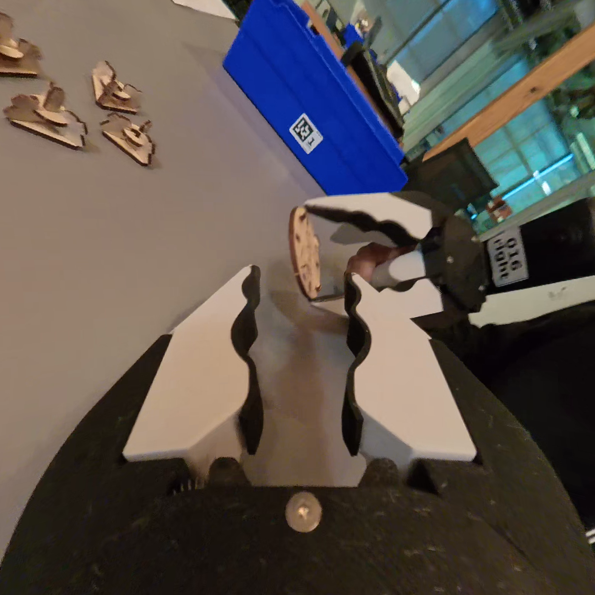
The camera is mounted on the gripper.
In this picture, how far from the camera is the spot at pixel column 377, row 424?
6.7 centimeters
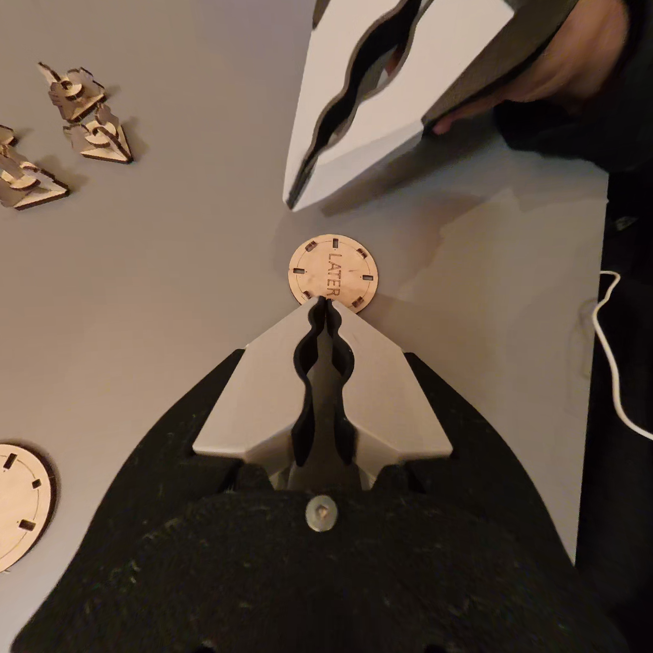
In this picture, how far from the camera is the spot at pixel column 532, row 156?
20.2 centimeters
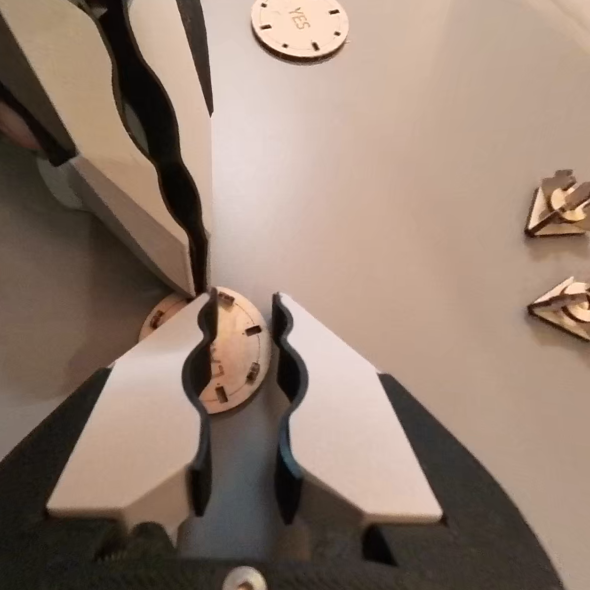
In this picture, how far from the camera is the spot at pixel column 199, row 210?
13.8 centimeters
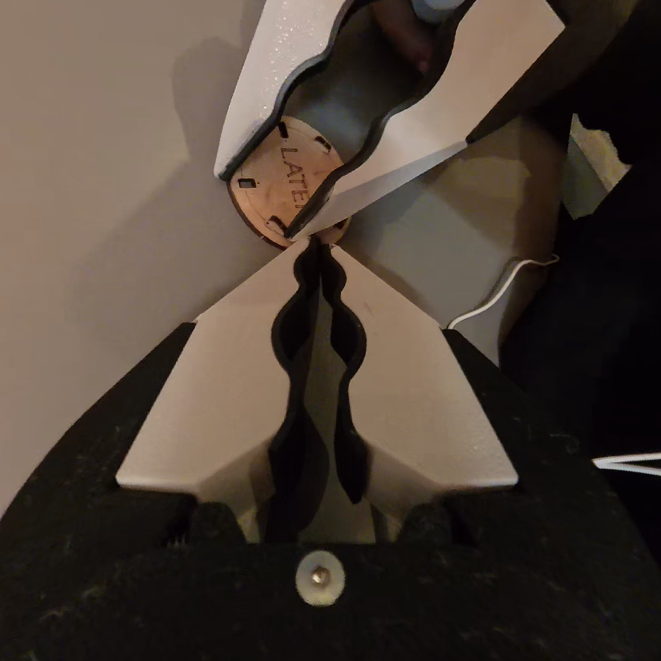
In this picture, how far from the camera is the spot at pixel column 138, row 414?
7.7 centimeters
